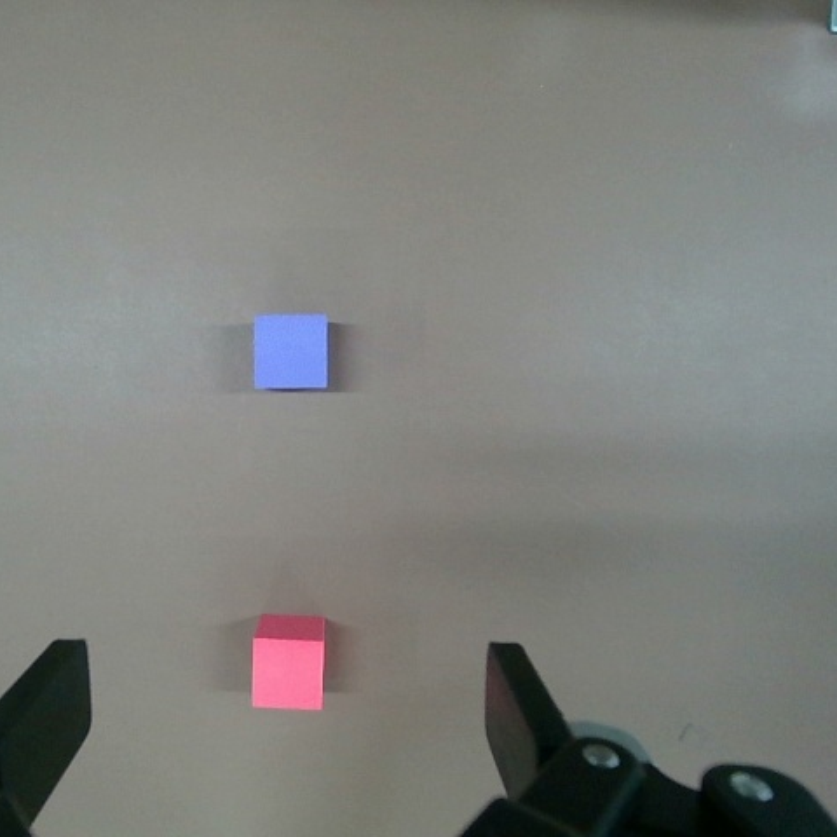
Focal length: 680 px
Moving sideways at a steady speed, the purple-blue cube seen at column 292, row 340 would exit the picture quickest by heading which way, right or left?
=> Left
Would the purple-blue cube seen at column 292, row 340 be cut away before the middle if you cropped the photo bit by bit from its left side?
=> Yes
